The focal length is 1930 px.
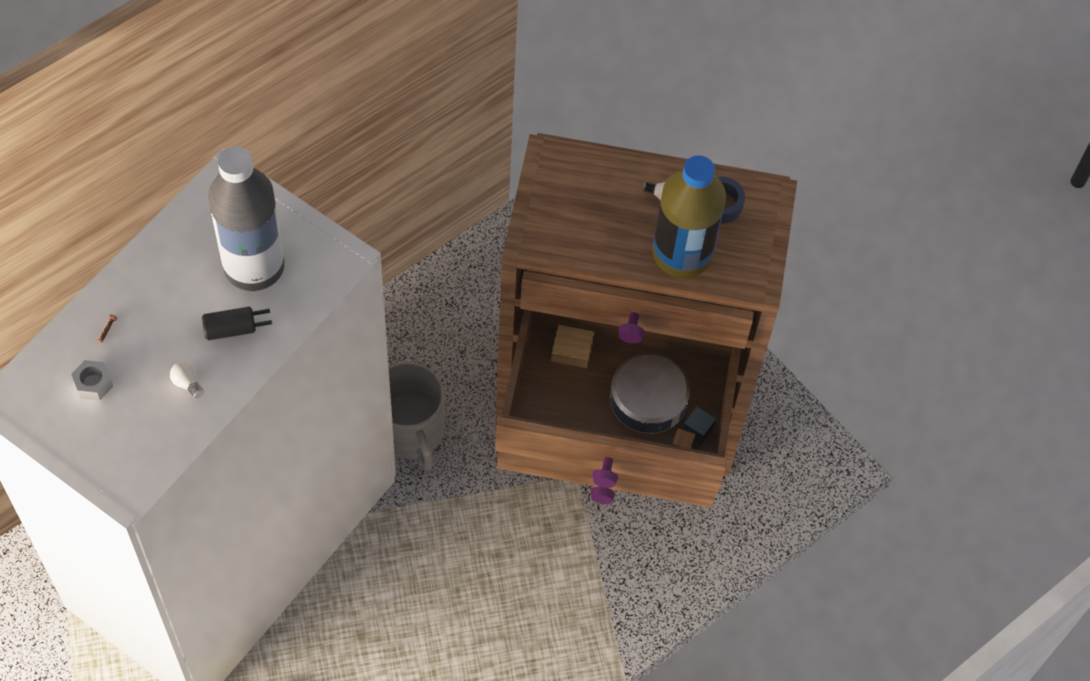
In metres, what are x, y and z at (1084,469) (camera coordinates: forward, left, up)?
(3.289, -0.917, -0.219)

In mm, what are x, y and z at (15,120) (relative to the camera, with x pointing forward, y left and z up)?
(2009, 550, 229)

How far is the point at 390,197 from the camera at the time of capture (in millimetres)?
2680

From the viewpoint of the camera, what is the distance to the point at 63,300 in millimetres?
2322

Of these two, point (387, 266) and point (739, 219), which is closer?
point (739, 219)

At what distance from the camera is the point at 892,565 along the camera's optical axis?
125.65 inches

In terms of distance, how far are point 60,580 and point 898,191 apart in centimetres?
190.4

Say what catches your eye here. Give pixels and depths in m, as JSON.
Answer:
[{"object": "mug", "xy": [415, 411], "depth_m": 2.397}, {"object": "bottle", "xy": [246, 222], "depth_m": 1.757}]

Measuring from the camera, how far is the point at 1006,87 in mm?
3661

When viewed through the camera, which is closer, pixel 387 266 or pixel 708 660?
pixel 387 266

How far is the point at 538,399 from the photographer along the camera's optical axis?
212.0 centimetres

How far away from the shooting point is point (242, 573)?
81.55 inches

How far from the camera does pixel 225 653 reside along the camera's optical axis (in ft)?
7.142

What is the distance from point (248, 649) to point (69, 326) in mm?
558

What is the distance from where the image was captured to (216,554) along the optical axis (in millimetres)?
1972

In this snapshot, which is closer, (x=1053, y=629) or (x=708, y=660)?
(x=1053, y=629)

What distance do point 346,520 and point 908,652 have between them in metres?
1.211

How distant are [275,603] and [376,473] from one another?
191 mm
